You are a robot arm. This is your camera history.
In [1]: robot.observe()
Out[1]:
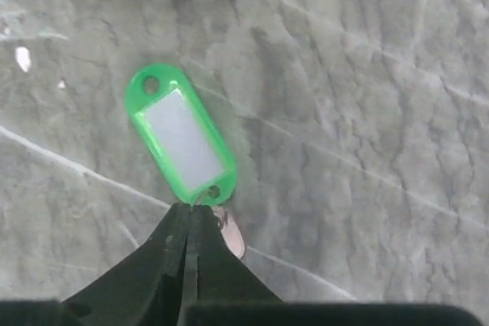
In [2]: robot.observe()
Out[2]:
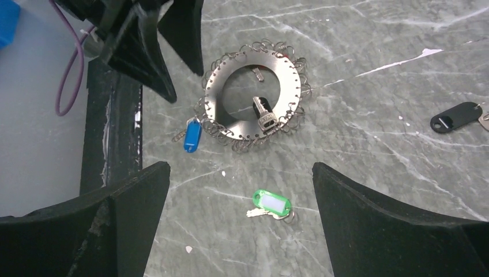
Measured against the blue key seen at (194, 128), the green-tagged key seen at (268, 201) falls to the right in the image.
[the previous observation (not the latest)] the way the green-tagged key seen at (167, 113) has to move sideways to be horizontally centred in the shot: right.
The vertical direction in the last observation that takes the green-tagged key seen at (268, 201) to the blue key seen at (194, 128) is up.
